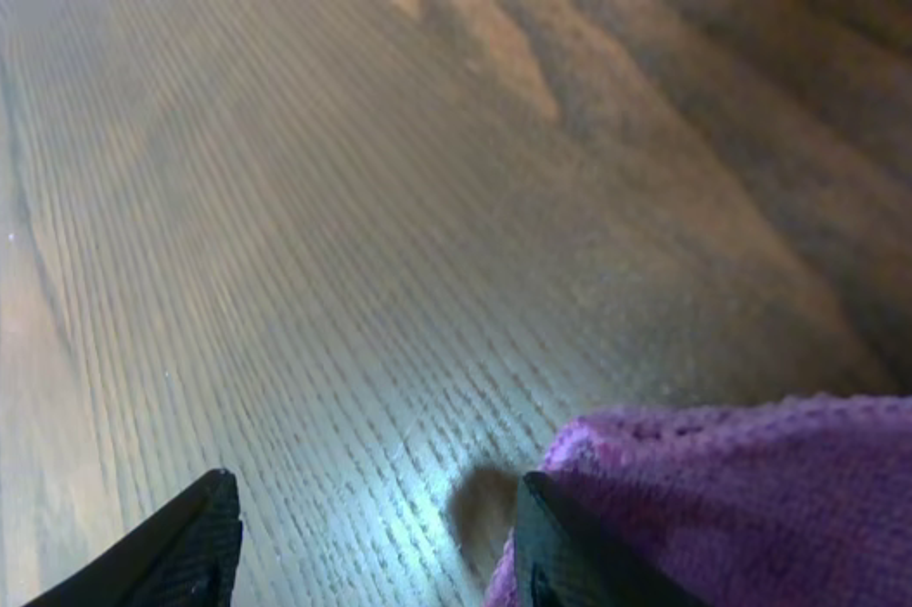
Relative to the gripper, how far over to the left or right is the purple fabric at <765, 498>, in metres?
0.059 metres to the right
